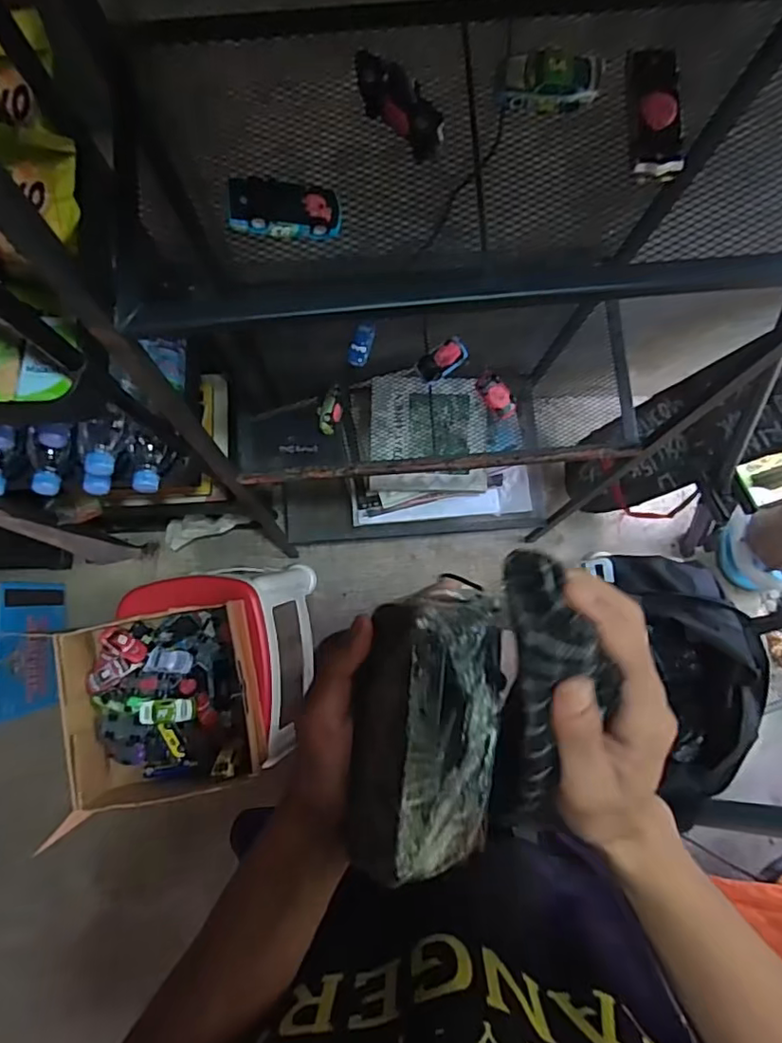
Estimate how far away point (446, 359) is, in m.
0.769
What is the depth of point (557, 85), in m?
0.406
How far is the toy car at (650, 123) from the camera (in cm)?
40.7
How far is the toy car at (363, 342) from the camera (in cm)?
79.1
